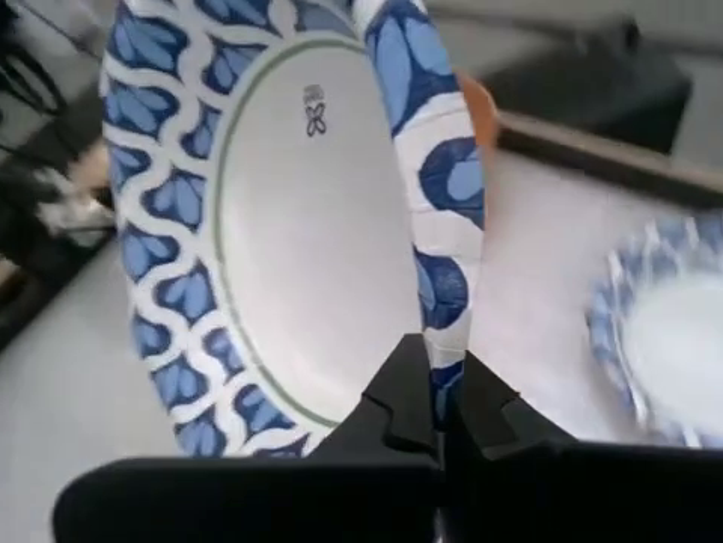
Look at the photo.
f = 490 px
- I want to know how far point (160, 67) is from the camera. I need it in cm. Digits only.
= 17.9
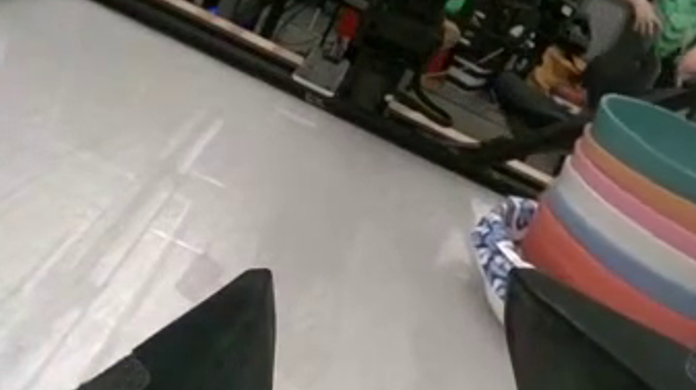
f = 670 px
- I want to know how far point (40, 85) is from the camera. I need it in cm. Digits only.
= 47.4
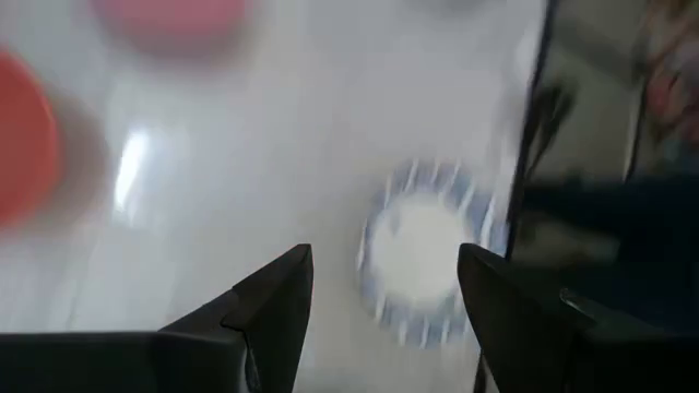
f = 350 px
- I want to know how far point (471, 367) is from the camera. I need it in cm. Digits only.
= 42.6
